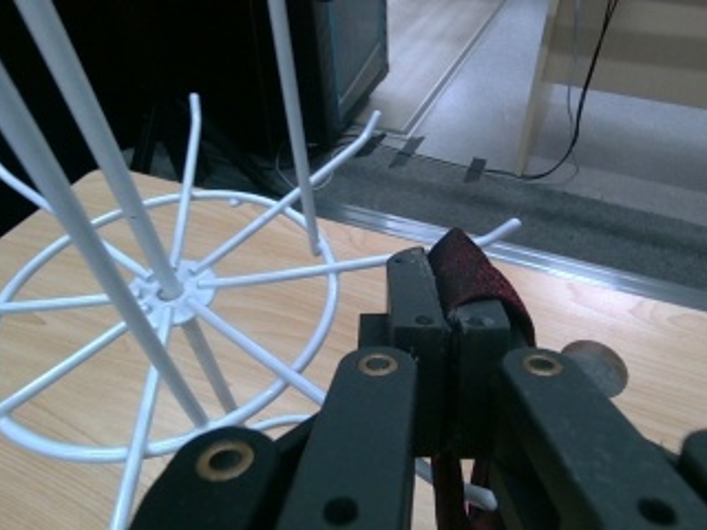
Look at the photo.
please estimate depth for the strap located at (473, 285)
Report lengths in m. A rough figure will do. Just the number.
0.09
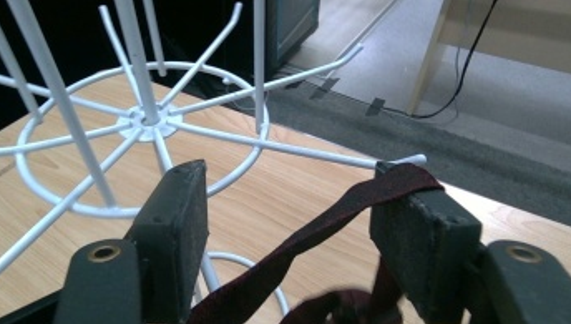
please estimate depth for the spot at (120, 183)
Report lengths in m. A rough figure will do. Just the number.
0.39
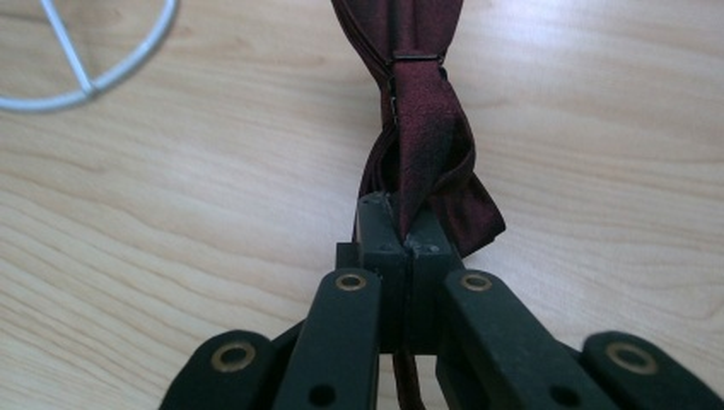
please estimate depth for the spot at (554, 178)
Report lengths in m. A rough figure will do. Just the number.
0.17
